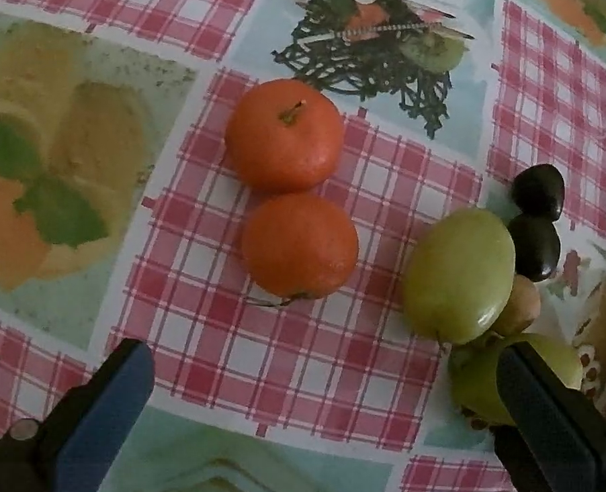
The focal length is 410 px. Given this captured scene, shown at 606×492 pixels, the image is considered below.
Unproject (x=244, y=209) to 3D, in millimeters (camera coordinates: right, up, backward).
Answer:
(-21, 13, -150)

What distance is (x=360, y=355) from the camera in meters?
0.15

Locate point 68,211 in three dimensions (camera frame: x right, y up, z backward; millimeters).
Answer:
(-87, 11, -135)

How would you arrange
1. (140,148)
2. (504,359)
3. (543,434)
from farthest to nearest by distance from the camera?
1. (140,148)
2. (504,359)
3. (543,434)

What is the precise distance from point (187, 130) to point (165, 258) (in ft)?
0.16

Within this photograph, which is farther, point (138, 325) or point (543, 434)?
point (138, 325)

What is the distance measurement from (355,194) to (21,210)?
132 millimetres

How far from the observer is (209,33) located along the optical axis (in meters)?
0.15

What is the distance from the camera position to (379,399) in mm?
151

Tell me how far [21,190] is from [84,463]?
0.11 meters

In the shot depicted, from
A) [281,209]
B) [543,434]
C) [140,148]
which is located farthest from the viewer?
[140,148]

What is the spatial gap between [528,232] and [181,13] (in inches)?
6.85

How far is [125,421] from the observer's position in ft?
0.29

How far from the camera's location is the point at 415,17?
176 millimetres

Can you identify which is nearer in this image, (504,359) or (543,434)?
(543,434)

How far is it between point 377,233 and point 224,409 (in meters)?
0.09

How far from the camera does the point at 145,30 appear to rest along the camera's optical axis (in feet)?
0.49

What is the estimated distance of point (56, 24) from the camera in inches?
5.51

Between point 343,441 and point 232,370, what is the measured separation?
0.05m

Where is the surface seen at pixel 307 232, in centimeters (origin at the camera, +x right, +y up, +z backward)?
(0.1, 0.4, -12.0)

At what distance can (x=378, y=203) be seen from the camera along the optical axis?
16.1cm

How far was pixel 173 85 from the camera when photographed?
14.9cm
